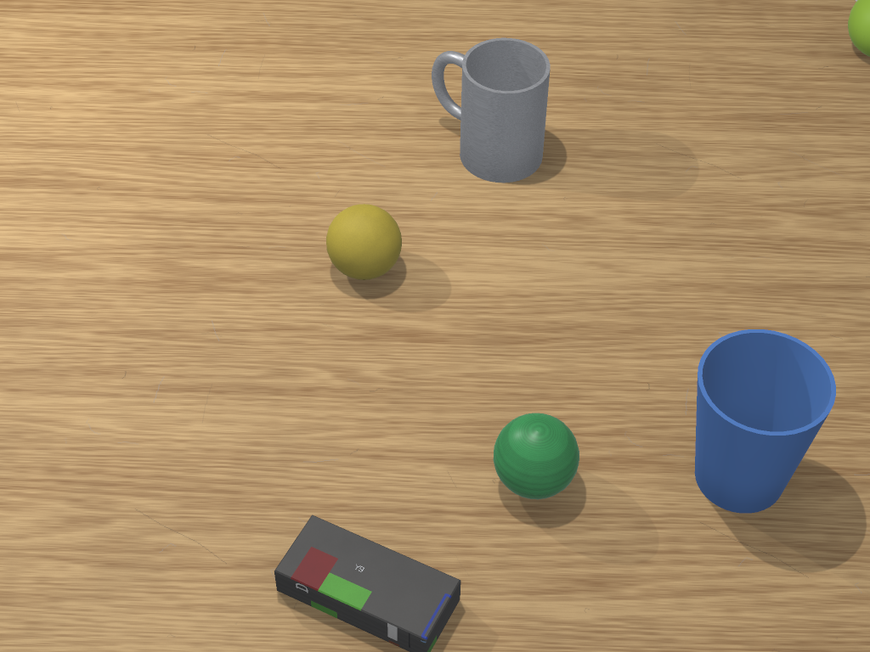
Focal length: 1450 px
What's the camera depth reading for the mug at x=498, y=116? A rough figure will do. Answer: 112 cm.
The cup at x=760, y=399 from the box at x=368, y=586, distance? A rough figure will do. Answer: 29 cm.
Quick one: depth of the point at x=206, y=171? A rough figure will do. Answer: 118 cm.
Between the box at x=368, y=586 and the ball at x=364, y=242, which is at greater depth? Answer: The ball.
Please identify which of the point at x=309, y=78 and the cup at x=760, y=399 is nearest the camera. Answer: The cup at x=760, y=399.
What's the z-distance of the point at x=497, y=19 from the camera? A rough figure will do. Answer: 131 cm.
Find the distance between the point at x=42, y=100 and the camera. A rough figure will do. Answer: 123 cm.
Based on this photo, what's the distance between the mug at x=498, y=116 and the ball at x=364, y=242? A rough figure will do. Answer: 16 cm.
